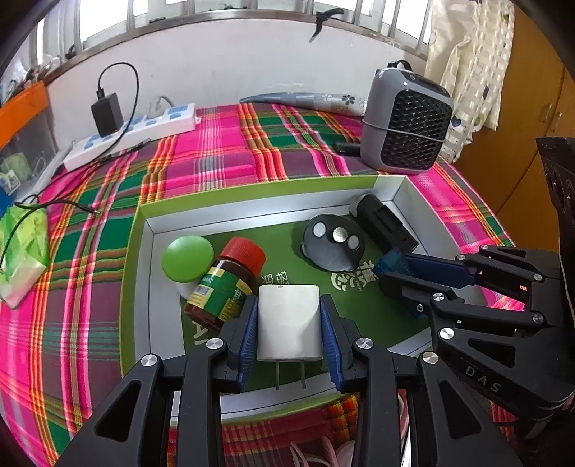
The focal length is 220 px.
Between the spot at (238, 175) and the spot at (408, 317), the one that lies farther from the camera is the spot at (238, 175).
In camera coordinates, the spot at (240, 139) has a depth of 10.6 inches.
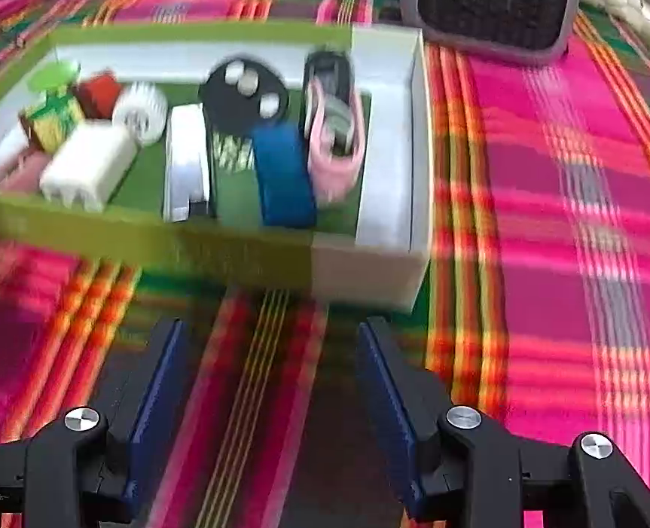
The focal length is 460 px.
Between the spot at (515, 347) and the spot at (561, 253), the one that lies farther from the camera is the spot at (561, 253).
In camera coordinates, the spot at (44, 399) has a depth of 5.6 inches.
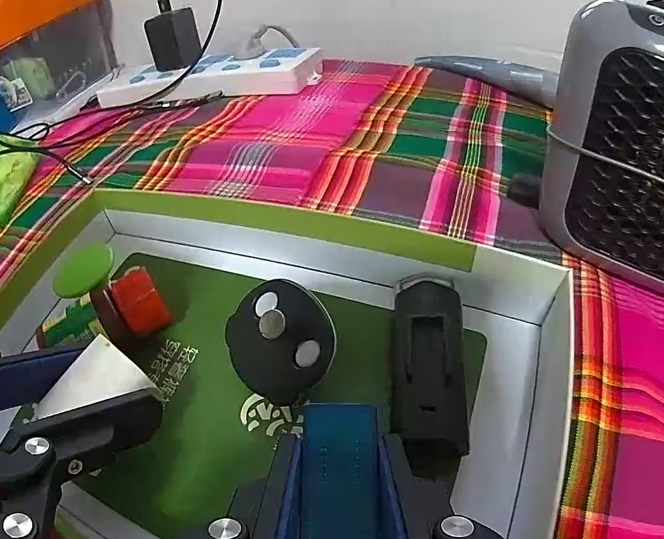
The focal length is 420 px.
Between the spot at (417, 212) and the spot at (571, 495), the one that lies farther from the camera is the spot at (417, 212).
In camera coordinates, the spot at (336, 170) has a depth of 9.6 inches.
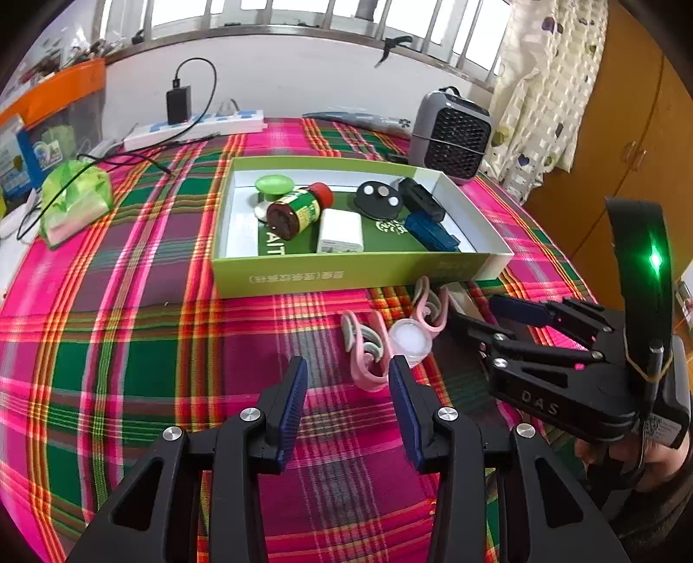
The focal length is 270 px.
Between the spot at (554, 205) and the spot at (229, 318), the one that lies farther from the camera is the spot at (554, 205).
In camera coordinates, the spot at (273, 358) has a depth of 5.7 inches.
